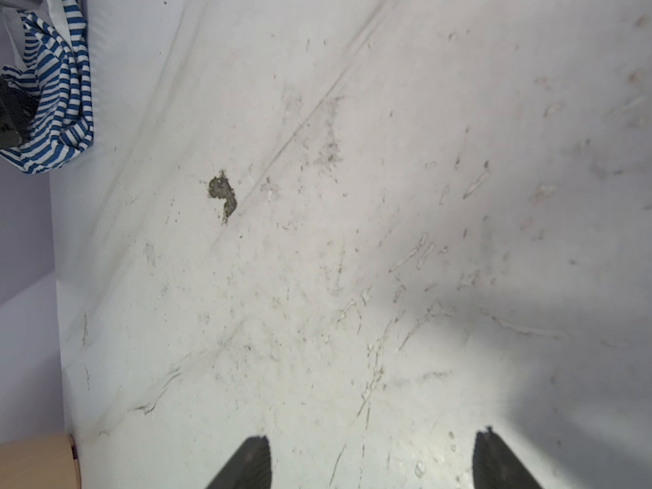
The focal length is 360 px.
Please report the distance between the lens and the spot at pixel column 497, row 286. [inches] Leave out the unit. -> 3.9
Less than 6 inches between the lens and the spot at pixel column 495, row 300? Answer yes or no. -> Yes
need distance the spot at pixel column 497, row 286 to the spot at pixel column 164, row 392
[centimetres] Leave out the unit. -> 27.4
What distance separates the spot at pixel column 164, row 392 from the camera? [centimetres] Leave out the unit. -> 29.0
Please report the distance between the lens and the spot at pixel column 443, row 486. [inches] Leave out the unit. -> 4.5
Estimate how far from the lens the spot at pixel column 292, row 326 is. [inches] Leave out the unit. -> 6.7
